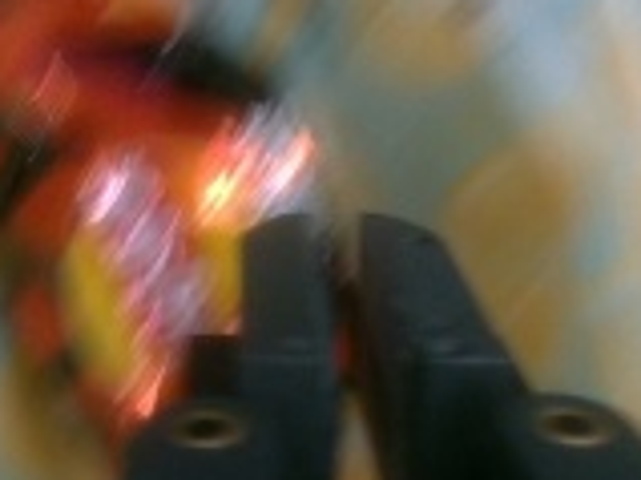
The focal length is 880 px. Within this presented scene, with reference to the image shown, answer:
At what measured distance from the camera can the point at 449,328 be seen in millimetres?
81

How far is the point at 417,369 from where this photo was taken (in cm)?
7.7

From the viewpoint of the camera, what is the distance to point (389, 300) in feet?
0.285

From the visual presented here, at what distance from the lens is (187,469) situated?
0.064 meters

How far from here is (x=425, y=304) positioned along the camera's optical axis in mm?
86

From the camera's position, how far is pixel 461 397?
76 millimetres

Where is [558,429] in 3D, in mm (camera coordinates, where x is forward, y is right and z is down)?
(72, 19, 15)

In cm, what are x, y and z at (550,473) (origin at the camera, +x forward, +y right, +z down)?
(6.4, 1.6, 1.7)

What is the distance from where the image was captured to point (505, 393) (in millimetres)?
76

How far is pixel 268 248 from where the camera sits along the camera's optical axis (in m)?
0.101

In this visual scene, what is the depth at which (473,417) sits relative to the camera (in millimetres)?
76
